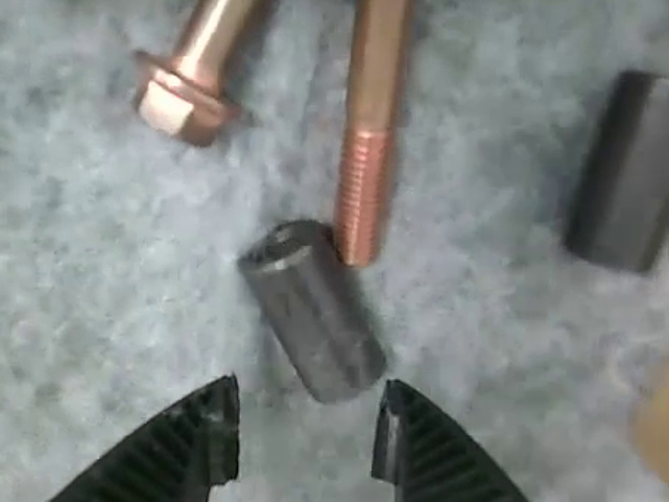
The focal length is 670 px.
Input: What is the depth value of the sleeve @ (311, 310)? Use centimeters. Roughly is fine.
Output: 13
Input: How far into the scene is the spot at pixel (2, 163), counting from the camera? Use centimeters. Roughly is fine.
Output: 12
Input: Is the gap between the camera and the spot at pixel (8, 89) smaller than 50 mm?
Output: No.
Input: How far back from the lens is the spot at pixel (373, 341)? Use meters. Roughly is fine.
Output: 0.14
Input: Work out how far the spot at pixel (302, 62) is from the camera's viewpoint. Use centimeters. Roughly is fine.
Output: 13
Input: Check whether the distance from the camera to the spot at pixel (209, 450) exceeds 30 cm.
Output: No.
